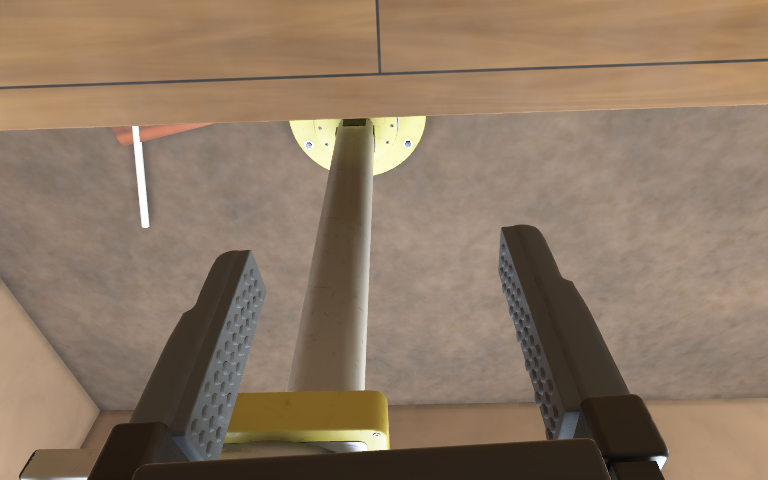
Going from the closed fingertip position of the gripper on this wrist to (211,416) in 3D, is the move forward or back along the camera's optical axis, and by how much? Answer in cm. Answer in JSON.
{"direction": "back", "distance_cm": 3.5}

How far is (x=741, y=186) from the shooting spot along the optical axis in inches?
53.56

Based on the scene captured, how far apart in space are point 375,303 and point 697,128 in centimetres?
112.9

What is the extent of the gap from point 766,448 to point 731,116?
4.862ft

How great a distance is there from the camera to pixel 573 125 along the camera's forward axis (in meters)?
1.242

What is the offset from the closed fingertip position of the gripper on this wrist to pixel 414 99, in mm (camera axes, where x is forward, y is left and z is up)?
(273, -29, 131)

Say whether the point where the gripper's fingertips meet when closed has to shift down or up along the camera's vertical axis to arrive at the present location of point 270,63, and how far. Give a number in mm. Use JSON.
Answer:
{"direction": "up", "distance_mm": 156}

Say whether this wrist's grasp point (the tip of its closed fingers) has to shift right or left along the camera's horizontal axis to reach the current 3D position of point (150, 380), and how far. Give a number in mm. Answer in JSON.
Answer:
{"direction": "left", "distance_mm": 47}

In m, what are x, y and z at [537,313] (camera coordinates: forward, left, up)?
(0.097, -0.033, -0.016)

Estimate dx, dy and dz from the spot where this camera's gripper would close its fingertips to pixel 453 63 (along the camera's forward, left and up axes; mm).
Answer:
(254, -61, 156)

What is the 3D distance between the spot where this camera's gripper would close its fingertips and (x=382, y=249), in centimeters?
138.1

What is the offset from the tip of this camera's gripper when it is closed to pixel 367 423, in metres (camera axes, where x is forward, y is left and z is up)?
(0.167, 0.009, -0.115)

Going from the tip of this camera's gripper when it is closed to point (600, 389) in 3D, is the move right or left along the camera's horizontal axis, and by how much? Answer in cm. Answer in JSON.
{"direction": "right", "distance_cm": 4.1}

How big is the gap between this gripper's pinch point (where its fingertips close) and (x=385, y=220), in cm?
131.0

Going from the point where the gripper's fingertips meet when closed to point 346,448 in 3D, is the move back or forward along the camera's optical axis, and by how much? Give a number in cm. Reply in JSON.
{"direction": "forward", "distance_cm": 17.8}

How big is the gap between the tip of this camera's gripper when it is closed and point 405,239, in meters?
1.357

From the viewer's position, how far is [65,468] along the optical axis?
389 millimetres

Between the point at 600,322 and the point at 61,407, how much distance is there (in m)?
2.191

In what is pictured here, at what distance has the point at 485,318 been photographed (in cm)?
171.7

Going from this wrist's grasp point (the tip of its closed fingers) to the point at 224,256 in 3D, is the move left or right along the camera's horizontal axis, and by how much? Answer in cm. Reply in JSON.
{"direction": "left", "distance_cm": 4.2}
